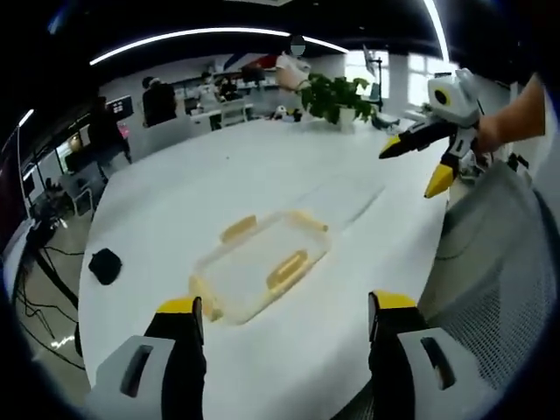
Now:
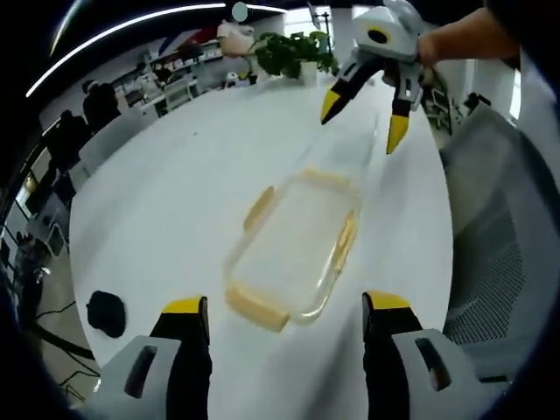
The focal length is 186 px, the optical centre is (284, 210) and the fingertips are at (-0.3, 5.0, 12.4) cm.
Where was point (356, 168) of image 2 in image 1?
[339, 221]
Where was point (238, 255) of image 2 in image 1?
[211, 259]
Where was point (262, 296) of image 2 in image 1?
[212, 293]
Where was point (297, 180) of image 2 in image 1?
[284, 217]
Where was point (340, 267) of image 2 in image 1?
[279, 292]
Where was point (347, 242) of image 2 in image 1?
[291, 275]
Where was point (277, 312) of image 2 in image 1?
[214, 306]
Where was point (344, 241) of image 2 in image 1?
[286, 272]
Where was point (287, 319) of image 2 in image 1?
[220, 315]
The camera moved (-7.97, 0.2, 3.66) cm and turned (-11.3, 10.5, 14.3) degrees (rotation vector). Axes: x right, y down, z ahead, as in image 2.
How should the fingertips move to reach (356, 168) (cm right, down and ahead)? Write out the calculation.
In image 1: (339, 221)
Lens distortion: small
With the camera's turn undone = (339, 221) rotated by (11.3, -10.5, -14.3) degrees = (301, 175)
Disparity in x = 301 - 356 = -55 px
Pixels from centre = 301 - 284 = 17 px
Depth = (focal length * move right - pixels from centre * move ahead) / disparity = (186 * (-7.97) - 17 * 3.66) / (-55) = (-1482.42 - 62.22) / (-55) = -1544.64 / (-55) = 28.1 cm
Right of the camera ≈ 11.6 cm
Down from the camera ≈ -6.9 cm
From the fingertips = (right, down, depth) - fingertips = (11.6, -6.9, 28.1) - (-0.3, 5.0, 12.4) = (11.9, -11.9, 15.7) cm
Would closing now pinch that exact spot? no
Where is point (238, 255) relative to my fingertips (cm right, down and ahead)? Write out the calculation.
In image 1: (211, 259)
Lens distortion: small
With the camera's turn undone = (211, 259) rotated by (11.3, -10.5, -14.3) degrees = (184, 245)
Disparity in x = 184 - 238 = -54 px
Pixels from centre = 184 - 284 = -100 px
Depth = (focal length * move right - pixels from centre * move ahead) / disparity = (186 * (-7.97) - (-100) * 3.66) / (-54) = (-1482.42 - (-366)) / (-54) = -1116.42 / (-54) = 20.7 cm
Right of the camera ≈ -5.3 cm
Down from the camera ≈ 5.2 cm
From the fingertips = (right, down, depth) - fingertips = (-5.3, 5.2, 20.7) - (-0.3, 5.0, 12.4) = (-5.0, 0.2, 8.3) cm
Would closing now pinch that exact spot? no
